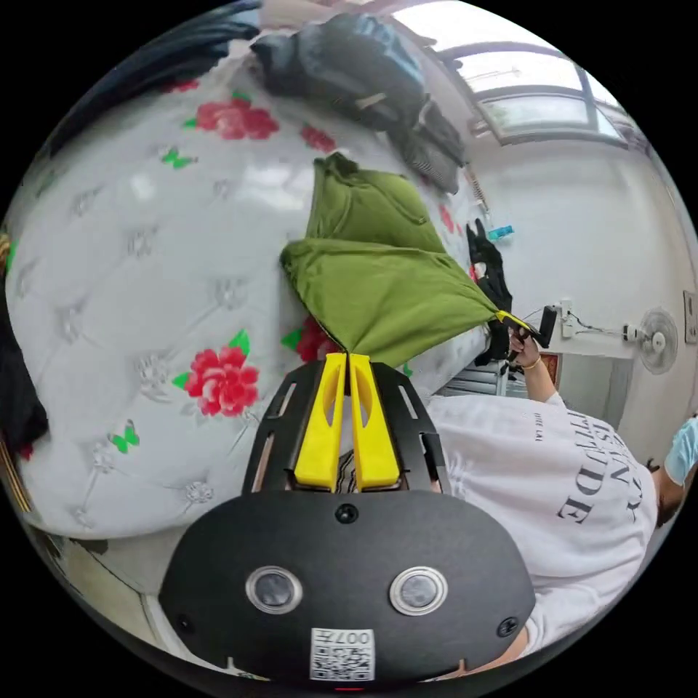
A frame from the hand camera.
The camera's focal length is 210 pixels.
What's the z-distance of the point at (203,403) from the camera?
Roughly 18.5 cm.
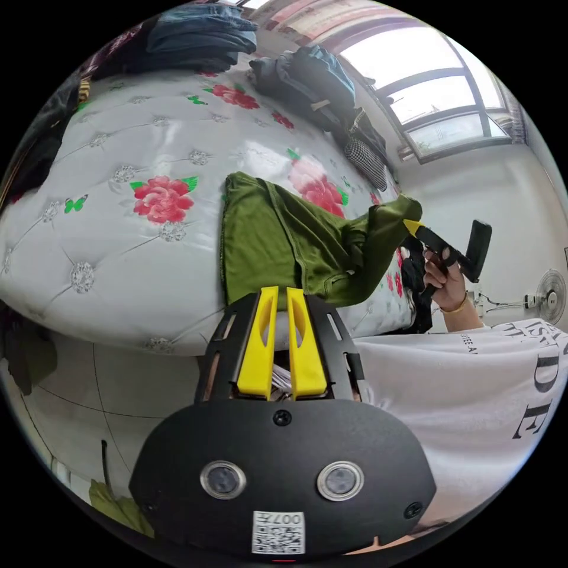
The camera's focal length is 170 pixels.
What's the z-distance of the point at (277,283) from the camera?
Roughly 24.8 cm.
